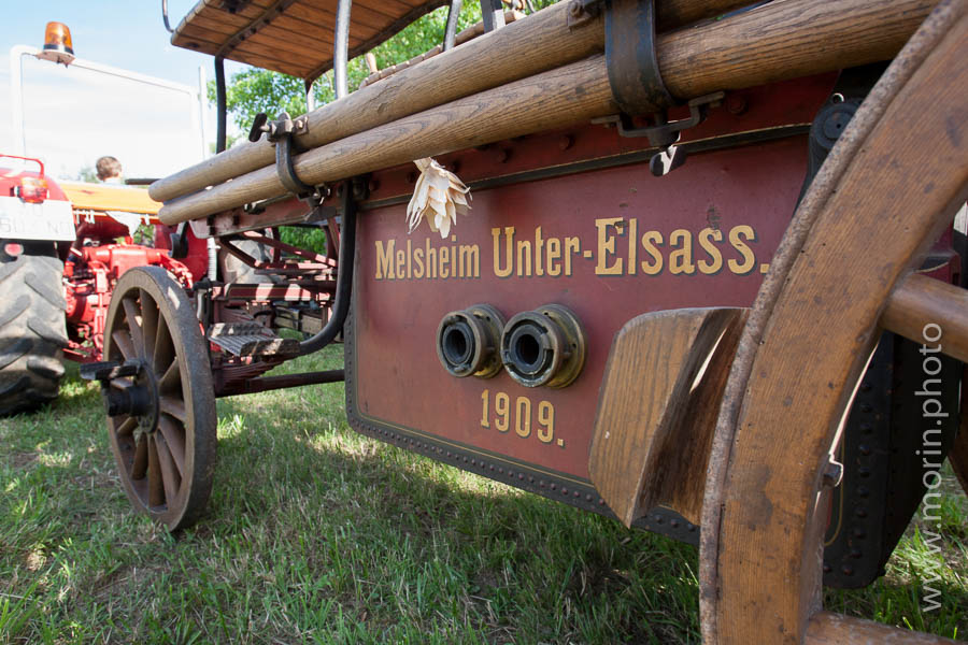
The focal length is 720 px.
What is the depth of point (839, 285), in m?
0.65
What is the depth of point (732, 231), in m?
1.08
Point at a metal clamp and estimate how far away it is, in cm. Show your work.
Position in the image: (666, 131)
Edges: (594, 123), (725, 96)
Size in the image = sqrt((725 - 594)^2 + (123 - 96)^2) = 134 px
Actual size ≈ 19.0 cm
Distance from the camera = focal length * actual size / size in the image = 720 * 19.0 / 134 = 102.1 cm
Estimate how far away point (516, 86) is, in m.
1.13
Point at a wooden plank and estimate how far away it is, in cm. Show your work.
Position in the image: (662, 410)
Edges: (627, 526), (692, 309)
Size in the image = sqrt((692 - 627)^2 + (526 - 309)^2) = 227 px
Actual size ≈ 26.9 cm
Distance from the camera = focal length * actual size / size in the image = 720 * 26.9 / 227 = 85.3 cm
